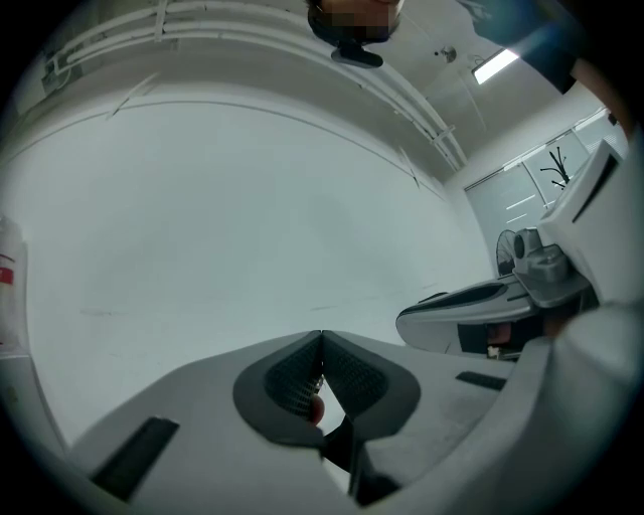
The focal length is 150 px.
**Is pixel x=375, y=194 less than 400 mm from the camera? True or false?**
false

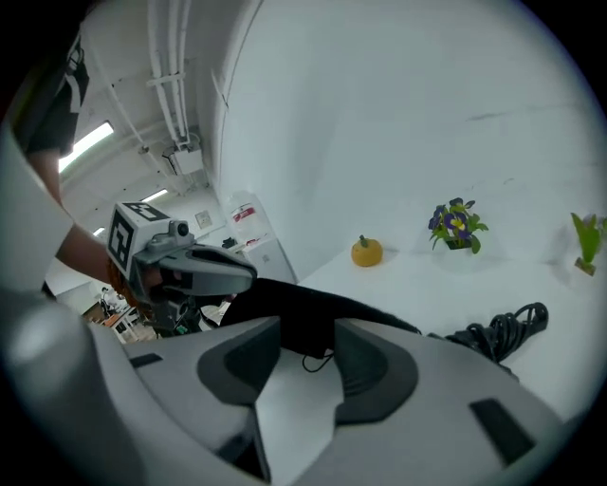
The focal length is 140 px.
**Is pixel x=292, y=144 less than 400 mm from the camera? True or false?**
false

